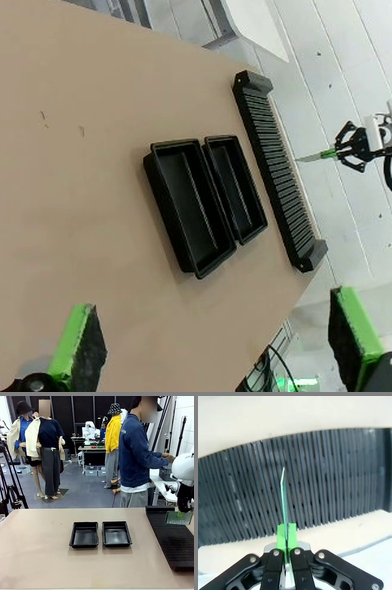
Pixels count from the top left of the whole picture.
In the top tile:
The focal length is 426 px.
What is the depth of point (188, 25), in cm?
246.6
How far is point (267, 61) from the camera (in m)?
2.171
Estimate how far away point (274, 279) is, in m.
0.838
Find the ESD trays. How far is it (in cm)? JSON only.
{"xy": [206, 196], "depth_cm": 66.5}
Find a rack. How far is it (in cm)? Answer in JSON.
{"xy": [279, 173], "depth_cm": 101.1}
